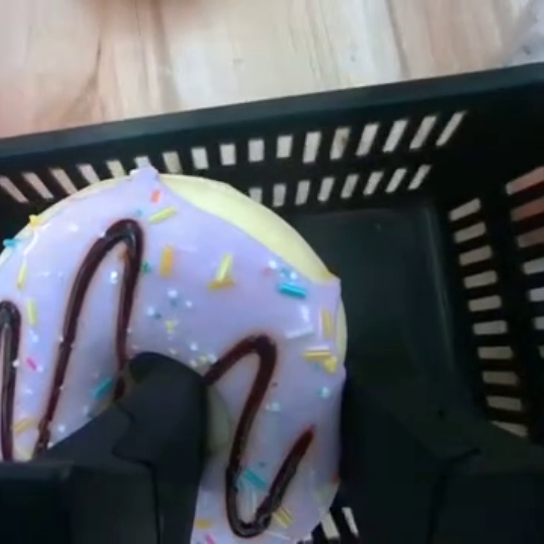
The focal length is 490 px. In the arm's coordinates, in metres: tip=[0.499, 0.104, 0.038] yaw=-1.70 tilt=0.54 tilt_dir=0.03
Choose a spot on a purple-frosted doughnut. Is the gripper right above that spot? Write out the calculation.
Purple-frosted doughnut: at (170, 340)
Where the gripper would land: (268, 361)
Error right in the image ~ -0.018 m
Error up in the image ~ 0.004 m
Image right, in the arm's axes = (cos(yaw), sin(yaw)) = (cos(-1.70), sin(-1.70)) = (-0.129, -0.992)
Image up, in the arm's axes = (-sin(yaw), cos(yaw)) = (0.992, -0.129)
Move = error right * image right + error up * image up = -0.018 * (-0.129, -0.992) + 0.004 * (0.992, -0.129) = (0.006, 0.017) m
Target = tip + move = (0.499, 0.104) + (0.006, 0.017) = (0.505, 0.121) m
Distance to move = sqrt(0.006**2 + 0.017**2) = 0.018 m
Lined up (within 0.02 m)? 0.018 < 0.02, so yes
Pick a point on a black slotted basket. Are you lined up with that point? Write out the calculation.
Black slotted basket: at (491, 259)
Where the gripper would land: (268, 361)
Error right in the image ~ 0.062 m
Error up in the image ~ 0.027 m
Image right, in the arm's axes = (cos(yaw), sin(yaw)) = (cos(-1.70), sin(-1.70)) = (-0.129, -0.992)
Image up, in the arm's axes = (-sin(yaw), cos(yaw)) = (0.992, -0.129)
Move = error right * image right + error up * image up = 0.062 * (-0.129, -0.992) + 0.027 * (0.992, -0.129) = (0.019, -0.065) m
Target = tip + move = (0.499, 0.104) + (0.019, -0.065) = (0.518, 0.039) m
Distance to move = sqrt(0.019**2 + (-0.065)**2) = 0.068 m
Lined up (within 0.02 m)? 0.068 >= 0.02, so no
